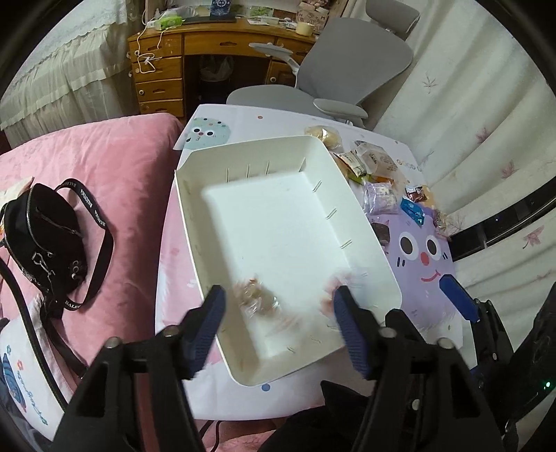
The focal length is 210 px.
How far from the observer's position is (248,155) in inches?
12.87

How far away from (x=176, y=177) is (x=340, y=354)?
35.4 centimetres

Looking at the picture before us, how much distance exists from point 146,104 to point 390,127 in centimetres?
138.0

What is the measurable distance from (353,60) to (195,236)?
2.826 feet

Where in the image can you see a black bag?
[45,229]

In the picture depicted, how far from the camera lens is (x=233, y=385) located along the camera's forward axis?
24.5 cm

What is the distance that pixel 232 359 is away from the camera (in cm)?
22.0

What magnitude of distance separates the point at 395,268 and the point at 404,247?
0.204ft

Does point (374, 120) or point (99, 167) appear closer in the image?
point (99, 167)

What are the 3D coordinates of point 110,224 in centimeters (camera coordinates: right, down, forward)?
(-40.3, -2.8, 40.3)

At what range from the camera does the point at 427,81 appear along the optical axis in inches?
15.28

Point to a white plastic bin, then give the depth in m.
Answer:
[348, 194], 0.316 m

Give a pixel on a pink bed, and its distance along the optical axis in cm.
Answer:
(115, 166), 45.9 cm

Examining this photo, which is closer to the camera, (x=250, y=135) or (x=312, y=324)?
(x=312, y=324)

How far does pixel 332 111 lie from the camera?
51.9cm

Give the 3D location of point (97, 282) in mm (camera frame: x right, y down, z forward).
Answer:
(-392, 102, 337)

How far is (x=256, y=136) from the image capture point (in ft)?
1.417

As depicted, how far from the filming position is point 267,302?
0.990ft

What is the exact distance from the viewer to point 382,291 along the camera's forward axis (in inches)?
11.40

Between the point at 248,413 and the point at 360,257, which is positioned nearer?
the point at 248,413

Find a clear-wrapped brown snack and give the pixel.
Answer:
[257, 299]
